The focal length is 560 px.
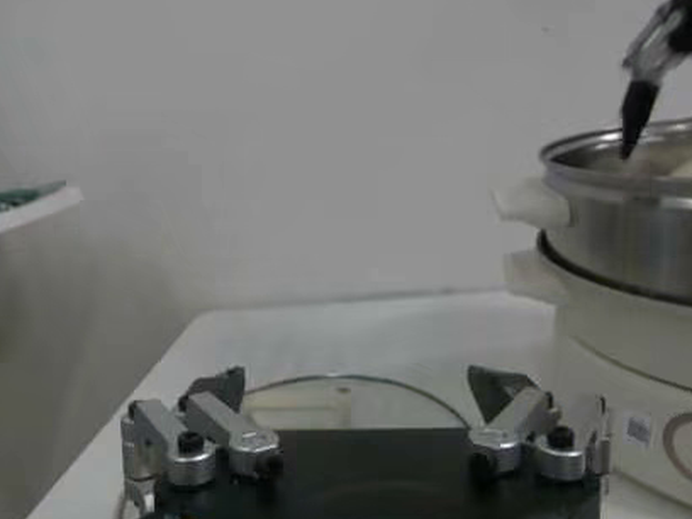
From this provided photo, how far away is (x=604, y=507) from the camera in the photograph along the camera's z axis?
0.381 meters

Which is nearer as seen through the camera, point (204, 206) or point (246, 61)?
point (246, 61)

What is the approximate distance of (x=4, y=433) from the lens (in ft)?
3.043

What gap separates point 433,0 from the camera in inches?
25.89

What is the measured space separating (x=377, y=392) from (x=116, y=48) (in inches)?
21.85

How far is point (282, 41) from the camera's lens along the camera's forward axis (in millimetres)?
692

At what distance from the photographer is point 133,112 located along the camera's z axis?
74.1 centimetres

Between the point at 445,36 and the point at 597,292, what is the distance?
422 millimetres

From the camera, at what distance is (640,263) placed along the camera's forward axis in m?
0.335

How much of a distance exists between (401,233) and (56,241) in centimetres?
50.6

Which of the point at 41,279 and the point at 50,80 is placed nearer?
the point at 50,80

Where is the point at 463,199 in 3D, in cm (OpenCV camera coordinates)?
(15.2, -7.8, 72.7)

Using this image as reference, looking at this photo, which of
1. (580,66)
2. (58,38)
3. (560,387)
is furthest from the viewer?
(58,38)

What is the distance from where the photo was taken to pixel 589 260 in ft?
1.222

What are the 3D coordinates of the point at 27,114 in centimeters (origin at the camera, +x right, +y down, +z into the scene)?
(-44.6, -20.3, 75.8)

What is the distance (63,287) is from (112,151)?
229 millimetres

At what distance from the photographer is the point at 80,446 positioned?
918 millimetres

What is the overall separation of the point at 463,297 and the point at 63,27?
25.20 inches

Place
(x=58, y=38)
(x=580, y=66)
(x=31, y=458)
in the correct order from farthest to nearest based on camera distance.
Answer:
(x=31, y=458) → (x=58, y=38) → (x=580, y=66)

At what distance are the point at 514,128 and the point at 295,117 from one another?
0.907 ft

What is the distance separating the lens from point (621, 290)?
1.139 feet

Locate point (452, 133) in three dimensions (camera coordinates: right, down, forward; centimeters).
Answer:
(13.3, -15.9, 70.2)
